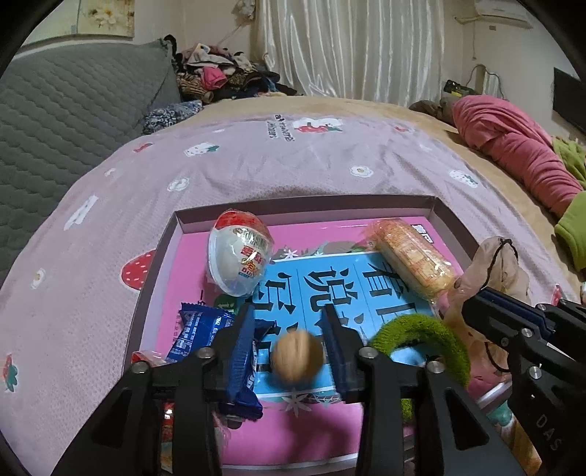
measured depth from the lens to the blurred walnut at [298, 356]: 117 millimetres
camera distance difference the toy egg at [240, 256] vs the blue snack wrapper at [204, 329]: 23 millimetres
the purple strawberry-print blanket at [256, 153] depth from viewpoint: 366 millimetres
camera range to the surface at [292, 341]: 122 millimetres
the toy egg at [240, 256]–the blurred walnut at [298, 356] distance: 77 millimetres
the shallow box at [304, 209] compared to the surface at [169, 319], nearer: the surface at [169, 319]
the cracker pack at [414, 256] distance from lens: 168 millimetres
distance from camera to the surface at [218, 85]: 1130 millimetres
